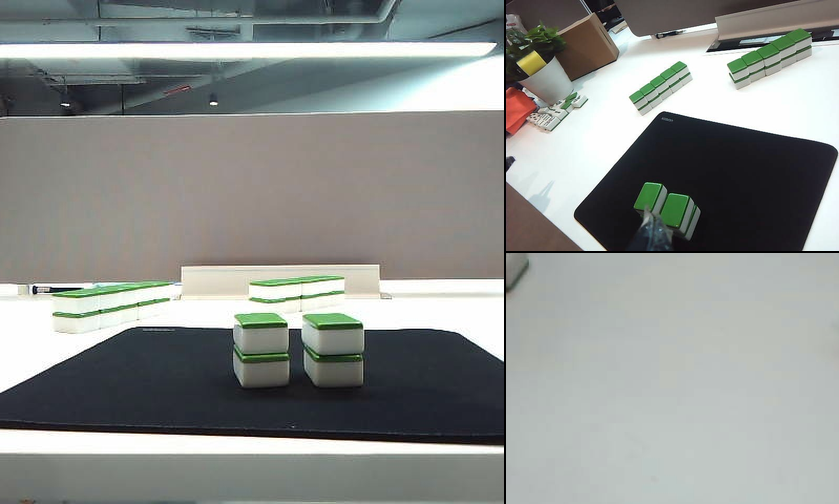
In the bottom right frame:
I'd like to know how much farther the spot at (825,273) is than the white counter at (691,399) from where the camera is. A rough figure will do. Answer in a sentence. -> The depth gap between the white counter at (691,399) and the farther spot at (825,273) is 13 centimeters.
In this picture, how far from the camera is the spot at (554,334)? A rough figure will do. Answer in a sentence. -> The spot at (554,334) sits 34 centimeters from the camera.
Quick one: depth of the spot at (577,278)? A rough figure will do. Answer in a sentence. -> In camera coordinates, the spot at (577,278) has a depth of 39 centimeters.
Note to self: check how much farther the spot at (688,276) is from the camera than the spot at (832,336). A rough figure will do. Answer in a sentence. -> The additional distance from the camera to the spot at (688,276), beyond the spot at (832,336), is 5 centimeters.
Using depth, how far is the spot at (832,336) from the white counter at (691,399)? A rough figure will do. Answer in a sentence. -> Taking depth into account, the spot at (832,336) and the white counter at (691,399) are 13 centimeters apart.
